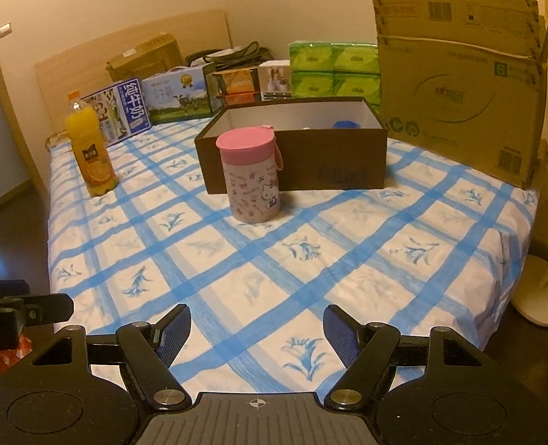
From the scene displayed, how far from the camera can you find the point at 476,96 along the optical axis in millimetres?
452

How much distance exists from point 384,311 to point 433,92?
1.602 feet

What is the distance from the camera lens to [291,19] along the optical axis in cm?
130.5

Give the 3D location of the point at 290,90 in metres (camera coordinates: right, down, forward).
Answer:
(0.053, -0.386, 0.819)

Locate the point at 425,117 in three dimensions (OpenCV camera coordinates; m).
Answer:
(0.339, -0.235, 0.582)

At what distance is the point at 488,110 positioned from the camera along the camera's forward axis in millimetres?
444

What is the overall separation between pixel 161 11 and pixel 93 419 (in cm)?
204.8

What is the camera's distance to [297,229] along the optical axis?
0.441 m

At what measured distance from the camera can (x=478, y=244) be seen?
35.9 centimetres

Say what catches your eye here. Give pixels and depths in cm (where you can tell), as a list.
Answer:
- pink-lidded cup [252, 175]: 42.8 cm
- blue-checked bed [298, 249]: 40.5 cm
- orange juice bottle [91, 149]: 58.1 cm
- brown open box [333, 161]: 48.9 cm
- fan stand [540, 294]

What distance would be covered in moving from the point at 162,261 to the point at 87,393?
1.272 ft

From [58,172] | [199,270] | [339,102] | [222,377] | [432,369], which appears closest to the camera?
[432,369]

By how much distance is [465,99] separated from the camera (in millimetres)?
475

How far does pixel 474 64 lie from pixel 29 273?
2075 millimetres

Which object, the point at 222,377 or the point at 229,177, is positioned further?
the point at 229,177

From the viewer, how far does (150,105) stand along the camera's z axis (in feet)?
3.339

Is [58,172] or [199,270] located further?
[58,172]

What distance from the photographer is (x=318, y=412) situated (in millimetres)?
51
